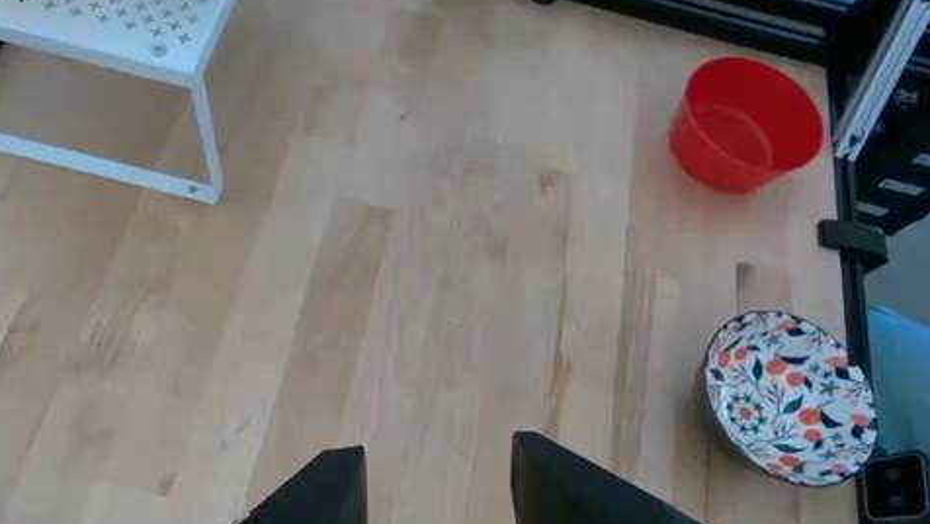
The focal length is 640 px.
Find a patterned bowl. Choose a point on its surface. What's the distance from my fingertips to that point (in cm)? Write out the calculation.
Where the fingertips would meet: pixel (433, 455), depth ≈ 11.0 cm
Patterned bowl: pixel (788, 390), depth ≈ 45.2 cm
Forward = object depth - fingertip depth = 45.2 - 11.0 = 34.2 cm
Right of the fingertips ≈ 28.8 cm
Down from the fingertips ≈ 1.3 cm
Distance = √(forward² + right² + down²) = √(34.2² + 28.8² + 1.3²) = 44.7 cm
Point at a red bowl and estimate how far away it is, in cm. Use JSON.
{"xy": [745, 133], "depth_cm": 56.3}
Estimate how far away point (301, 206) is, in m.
0.488
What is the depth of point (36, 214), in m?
0.461
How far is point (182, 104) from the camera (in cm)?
51.3
